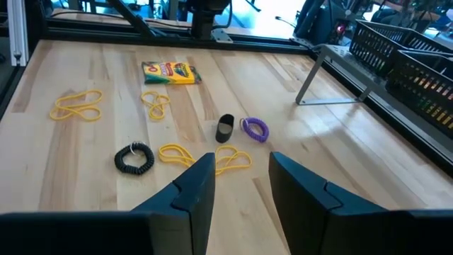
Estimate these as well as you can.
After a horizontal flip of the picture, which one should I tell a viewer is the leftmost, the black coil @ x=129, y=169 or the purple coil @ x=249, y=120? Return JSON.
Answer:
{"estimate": "the purple coil"}
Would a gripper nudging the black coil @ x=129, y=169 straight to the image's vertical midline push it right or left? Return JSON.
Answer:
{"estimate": "right"}
